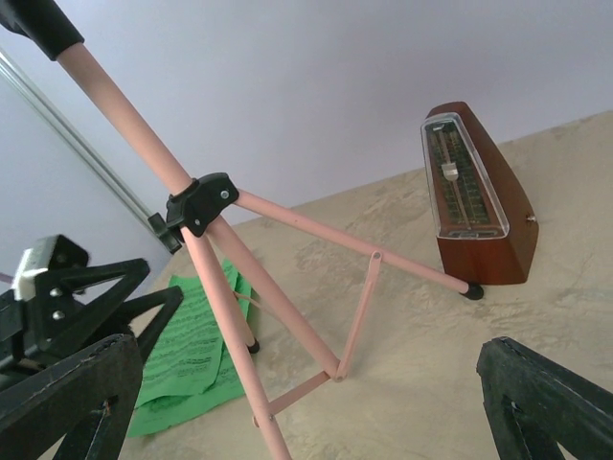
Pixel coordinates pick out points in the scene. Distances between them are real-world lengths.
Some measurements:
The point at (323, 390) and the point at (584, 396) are 41 centimeters apart.
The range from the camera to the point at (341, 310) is 52 centimeters.
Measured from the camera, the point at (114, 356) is 8 centimeters away.
